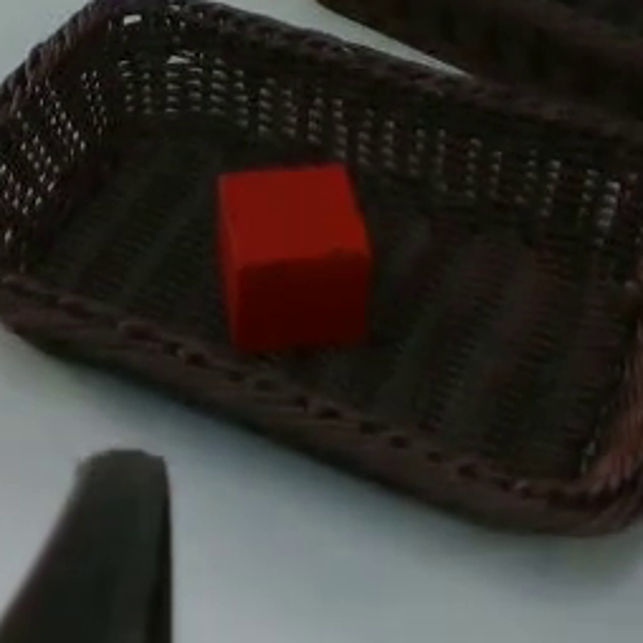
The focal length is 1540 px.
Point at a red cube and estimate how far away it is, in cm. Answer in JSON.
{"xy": [294, 244], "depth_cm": 55.2}
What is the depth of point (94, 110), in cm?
66.6
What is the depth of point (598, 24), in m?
0.64
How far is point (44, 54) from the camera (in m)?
0.65
